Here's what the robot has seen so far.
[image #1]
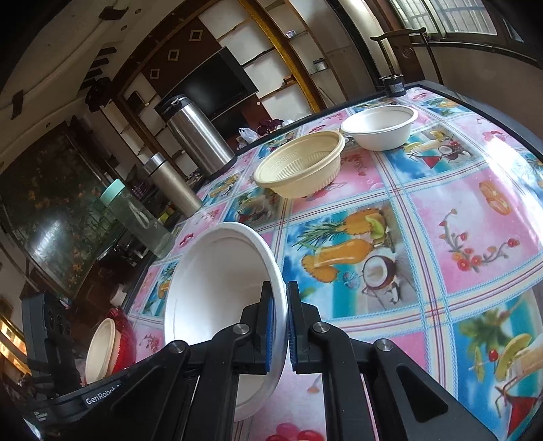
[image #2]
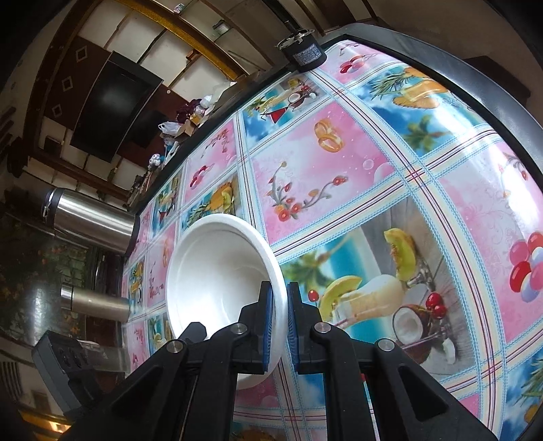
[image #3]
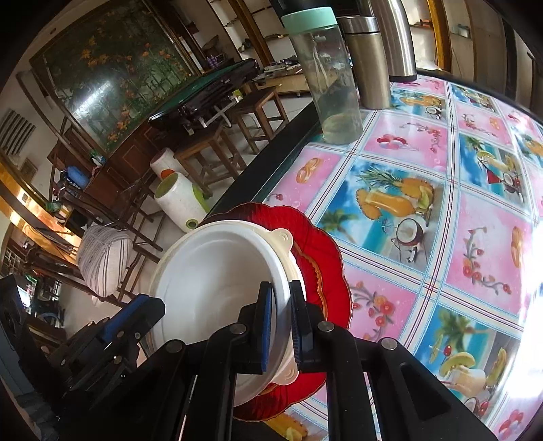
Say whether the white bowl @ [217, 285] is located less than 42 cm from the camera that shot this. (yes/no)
Yes.
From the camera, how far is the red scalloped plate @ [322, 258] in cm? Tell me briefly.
Looks like 15.8 cm.
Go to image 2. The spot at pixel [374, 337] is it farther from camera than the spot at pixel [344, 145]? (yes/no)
No.
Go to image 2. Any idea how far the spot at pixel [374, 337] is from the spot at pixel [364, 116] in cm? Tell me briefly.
Around 18.5 cm.
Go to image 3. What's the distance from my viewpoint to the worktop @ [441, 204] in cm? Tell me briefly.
Estimated at 17.9 cm.
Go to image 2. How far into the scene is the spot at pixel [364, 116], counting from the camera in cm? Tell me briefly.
Roughly 16.2 cm.
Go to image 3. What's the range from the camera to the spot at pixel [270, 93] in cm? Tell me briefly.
Around 132.8 cm.
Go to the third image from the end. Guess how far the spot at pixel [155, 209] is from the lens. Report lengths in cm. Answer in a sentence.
It's 174.1 cm away.
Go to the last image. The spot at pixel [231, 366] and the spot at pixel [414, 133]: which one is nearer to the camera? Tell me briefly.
The spot at pixel [231, 366].
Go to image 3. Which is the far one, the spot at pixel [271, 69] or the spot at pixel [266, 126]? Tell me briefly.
Farther: the spot at pixel [271, 69]
